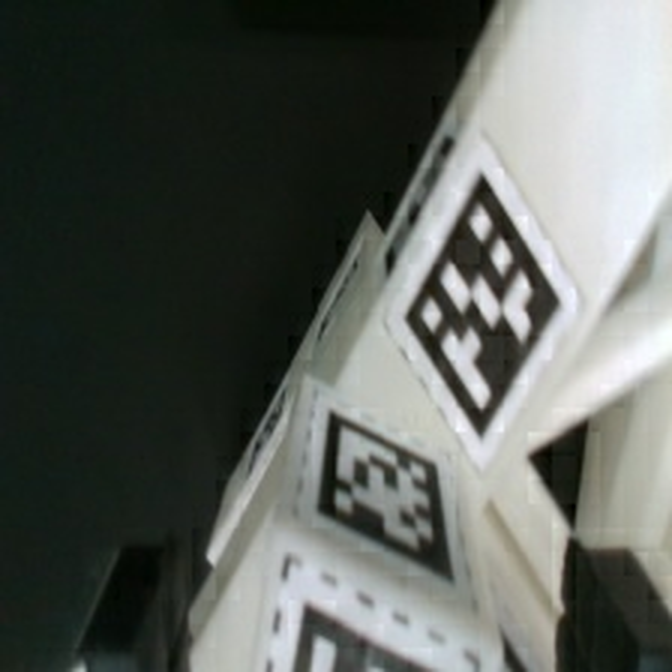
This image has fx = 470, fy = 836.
Operator: Pixel (x=82, y=505) is how far from the camera? Use inches. Use a full sentence.
Robot: The estimated depth of pixel (x=82, y=505) from the camera is 8.3 inches.
Operator: Does the camera see pixel (x=559, y=460) from a shorter distance than pixel (x=535, y=205)? Write 1 for yes and 0 for no.
Robot: 0
Operator: What is the depth value of pixel (x=88, y=265)? Use inches. Use a full sentence.
Robot: From where the picture was taken, pixel (x=88, y=265) is about 7.6 inches away.
Operator: How far is pixel (x=124, y=199) from me, looking through this camera? Use inches. Use a full sentence.
Robot: Along the camera's viewing axis, pixel (x=124, y=199) is 7.4 inches out.
Operator: Compute the depth of pixel (x=13, y=97) in camera coordinates. Use inches. Use a full sentence.
Robot: The z-distance from the camera to pixel (x=13, y=97) is 7.3 inches.
Operator: How much distance lies between pixel (x=88, y=265) and pixel (x=535, y=205), point to point? Use inches. Use a full sentence.
Robot: Pixel (x=88, y=265) and pixel (x=535, y=205) sit about 6.9 inches from each other.
Operator: What's the depth of pixel (x=589, y=442) in this frame? Use inches. Use a full sentence.
Robot: From where the picture was taken, pixel (x=589, y=442) is about 7.0 inches away.
Operator: how far is it pixel (x=559, y=460) to pixel (x=82, y=505)
Use inches. Use a full sentence.
Robot: The direct distance between pixel (x=559, y=460) and pixel (x=82, y=505) works out to 8.0 inches.
